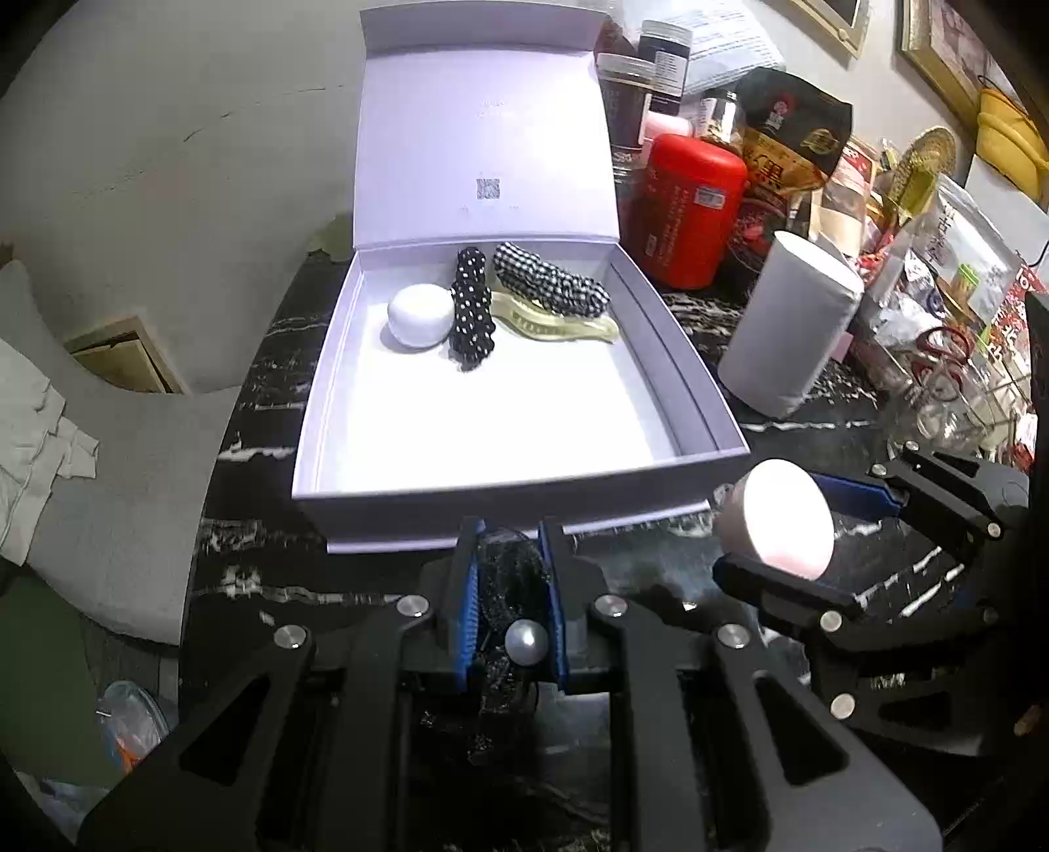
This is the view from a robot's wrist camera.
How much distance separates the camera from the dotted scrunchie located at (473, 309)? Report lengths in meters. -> 0.285 meters.
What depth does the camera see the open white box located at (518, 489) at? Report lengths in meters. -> 0.169 meters.
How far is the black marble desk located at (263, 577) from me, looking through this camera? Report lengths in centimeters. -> 18.0 centimeters.
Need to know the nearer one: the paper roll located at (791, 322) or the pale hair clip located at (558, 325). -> The paper roll.
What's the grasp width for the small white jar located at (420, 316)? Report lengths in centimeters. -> 4.8 centimeters.
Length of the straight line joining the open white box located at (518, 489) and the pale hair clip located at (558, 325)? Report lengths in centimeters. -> 16.3 centimeters.
